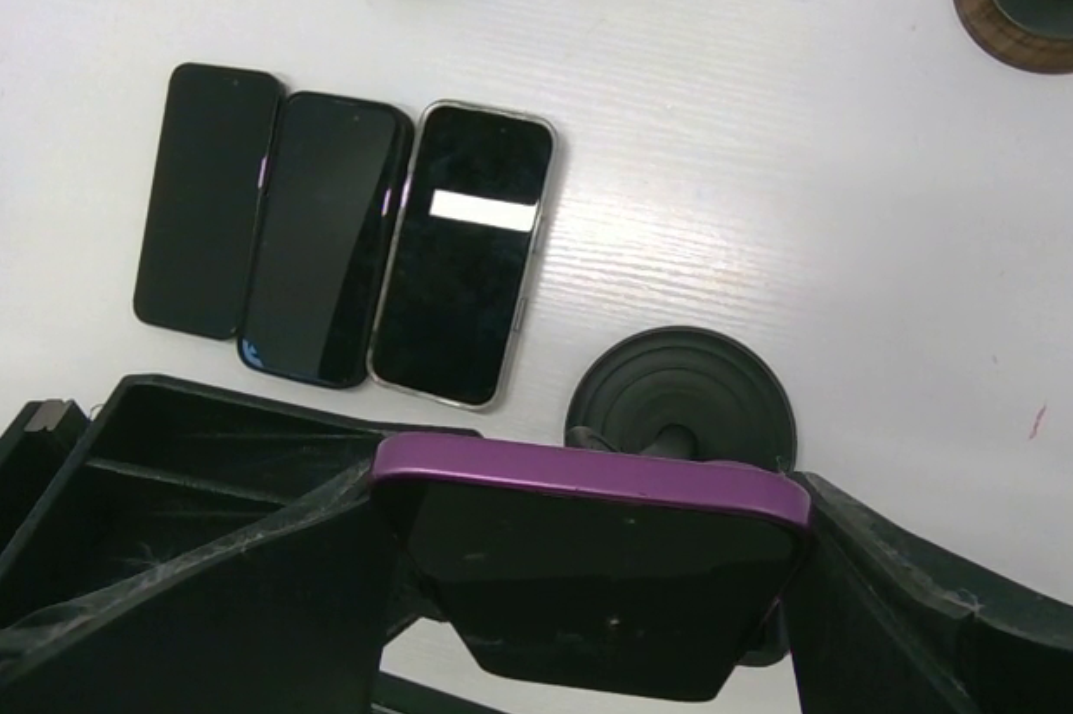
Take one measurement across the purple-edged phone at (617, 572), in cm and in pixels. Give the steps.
Real size ≈ 6.6 cm
Endpoints: (408, 551), (780, 590)
Size in pixels = √((780 - 408)² + (590 - 551)²) = 374 px
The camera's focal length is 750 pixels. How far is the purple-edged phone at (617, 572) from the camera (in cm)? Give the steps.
Depth = focal length × real size / size in pixels = 750 × 6.6 / 374 = 13.2 cm
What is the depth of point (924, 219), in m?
0.352
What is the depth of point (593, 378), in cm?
37.5
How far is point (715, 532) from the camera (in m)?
0.114
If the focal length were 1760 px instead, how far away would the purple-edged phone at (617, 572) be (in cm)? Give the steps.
Depth = focal length × real size / size in pixels = 1760 × 6.6 / 374 = 31.1 cm
